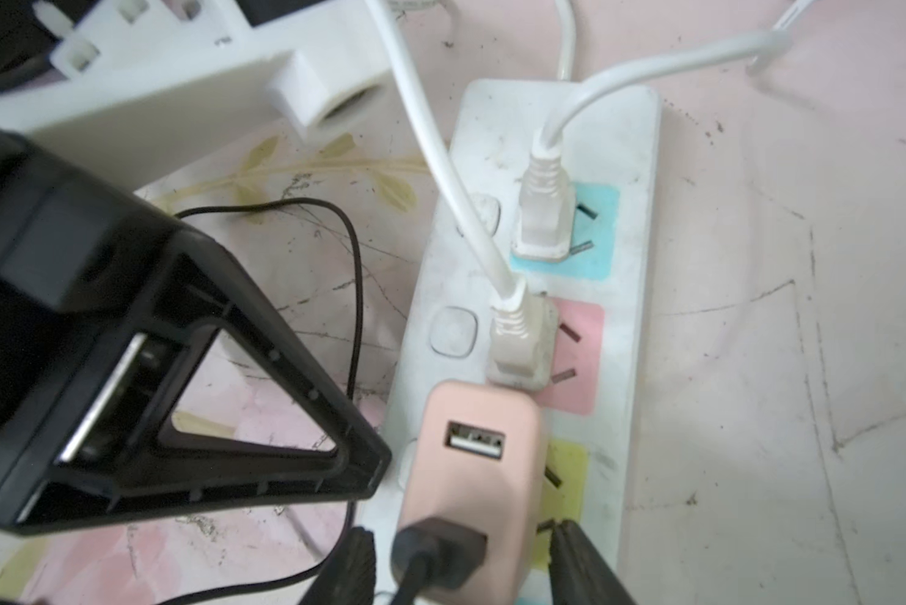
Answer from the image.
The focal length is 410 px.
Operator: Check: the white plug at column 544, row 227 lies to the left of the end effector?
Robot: no
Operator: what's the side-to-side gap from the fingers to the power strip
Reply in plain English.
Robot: Taken left-right from the claw, the power strip is located 45 mm right.
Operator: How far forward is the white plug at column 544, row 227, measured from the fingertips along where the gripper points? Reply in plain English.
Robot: The approach depth from the fingertips to the white plug at column 544, row 227 is about 70 mm.
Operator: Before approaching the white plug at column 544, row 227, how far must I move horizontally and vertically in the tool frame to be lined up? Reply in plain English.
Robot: In gripper coordinates, pointing the fingers straight at the white plug at column 544, row 227 calls for a shift of 27 mm right and 51 mm up.
